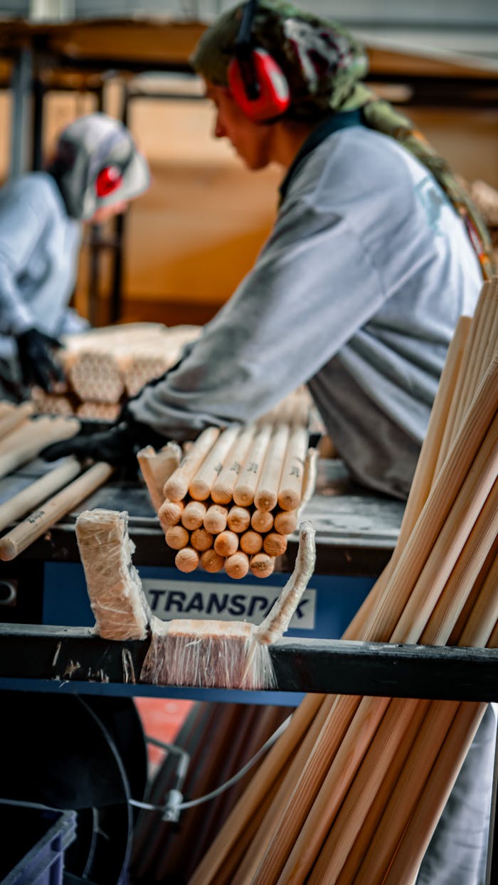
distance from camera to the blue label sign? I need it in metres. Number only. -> 1.57
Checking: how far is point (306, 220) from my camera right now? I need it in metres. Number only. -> 1.64
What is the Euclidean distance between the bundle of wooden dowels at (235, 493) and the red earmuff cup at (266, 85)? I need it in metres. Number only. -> 0.64
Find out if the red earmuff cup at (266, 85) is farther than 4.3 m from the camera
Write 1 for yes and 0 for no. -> 0
